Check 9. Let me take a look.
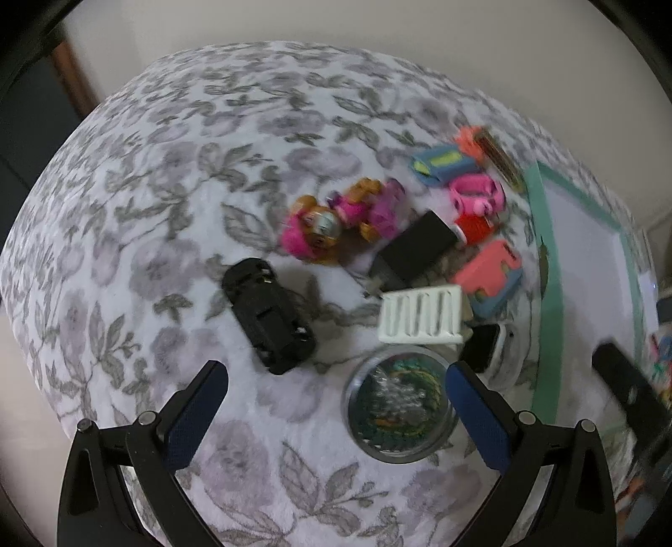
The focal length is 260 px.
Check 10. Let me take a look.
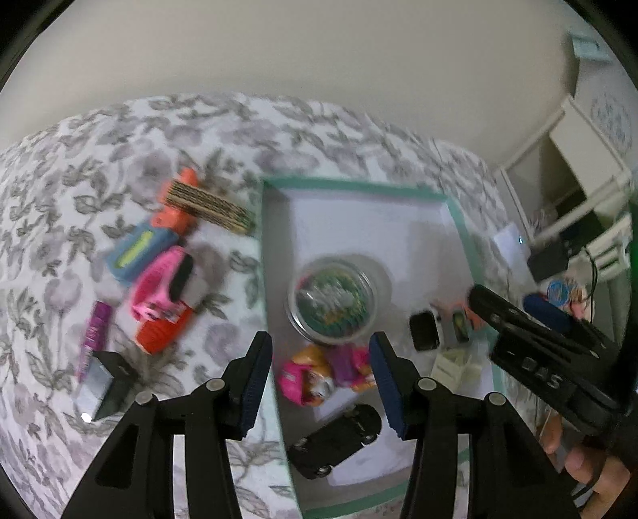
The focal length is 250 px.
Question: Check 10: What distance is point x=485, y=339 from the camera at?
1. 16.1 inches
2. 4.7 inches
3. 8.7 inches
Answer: 3. 8.7 inches

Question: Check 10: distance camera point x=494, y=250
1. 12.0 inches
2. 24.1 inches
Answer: 1. 12.0 inches

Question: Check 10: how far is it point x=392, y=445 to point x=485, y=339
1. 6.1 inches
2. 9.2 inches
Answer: 1. 6.1 inches

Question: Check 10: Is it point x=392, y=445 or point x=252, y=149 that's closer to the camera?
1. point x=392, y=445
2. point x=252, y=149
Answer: 1. point x=392, y=445

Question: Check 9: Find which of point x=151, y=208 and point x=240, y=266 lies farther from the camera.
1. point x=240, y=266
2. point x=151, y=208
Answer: 2. point x=151, y=208

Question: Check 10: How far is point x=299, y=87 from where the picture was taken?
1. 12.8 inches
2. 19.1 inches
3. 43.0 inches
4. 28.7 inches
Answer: 1. 12.8 inches

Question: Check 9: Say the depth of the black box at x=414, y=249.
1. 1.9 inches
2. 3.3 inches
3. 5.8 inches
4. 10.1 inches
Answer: 3. 5.8 inches

